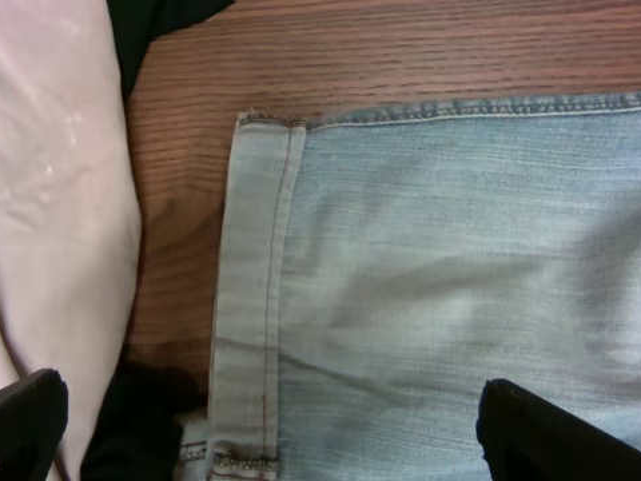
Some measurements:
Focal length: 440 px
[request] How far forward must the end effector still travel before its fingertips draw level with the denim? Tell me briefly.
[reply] Roughly 12.8 cm.
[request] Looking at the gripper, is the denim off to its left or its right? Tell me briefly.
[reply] The denim? right.
